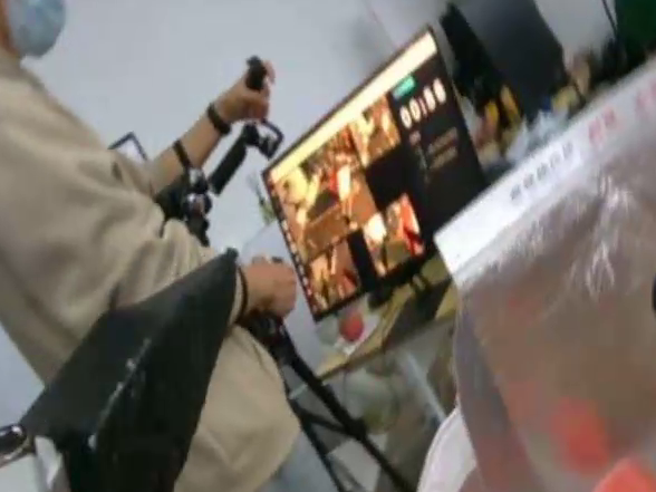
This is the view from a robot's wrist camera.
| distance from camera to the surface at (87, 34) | 313.9 centimeters |
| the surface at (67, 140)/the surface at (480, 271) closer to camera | The surface at (480, 271) |
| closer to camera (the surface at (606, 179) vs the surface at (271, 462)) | The surface at (606, 179) |
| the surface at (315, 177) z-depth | 161.6 centimeters |
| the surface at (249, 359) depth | 99.9 centimeters |
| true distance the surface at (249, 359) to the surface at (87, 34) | 261.8 centimeters |
